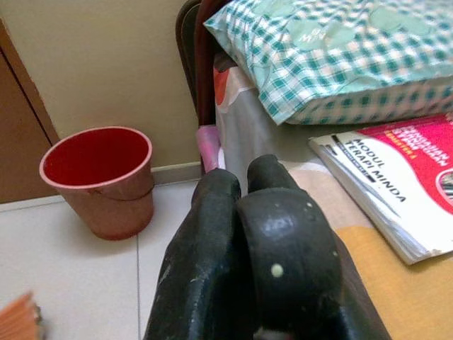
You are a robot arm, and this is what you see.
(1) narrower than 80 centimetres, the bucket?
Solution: yes
